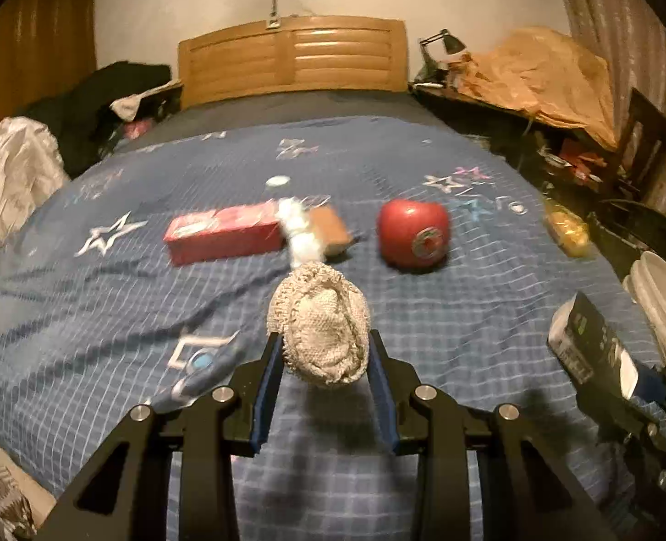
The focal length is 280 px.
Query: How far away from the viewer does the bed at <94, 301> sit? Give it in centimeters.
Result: 24.7 centimeters.
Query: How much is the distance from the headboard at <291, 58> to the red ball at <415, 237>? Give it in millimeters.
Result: 1760 millimeters.
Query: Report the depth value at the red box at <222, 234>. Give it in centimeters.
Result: 28.8 centimeters.
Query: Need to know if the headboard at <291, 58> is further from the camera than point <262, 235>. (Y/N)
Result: Y.
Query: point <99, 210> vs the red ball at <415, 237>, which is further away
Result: Point <99, 210>.
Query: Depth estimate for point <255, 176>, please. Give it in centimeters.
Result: 49.4 centimeters.
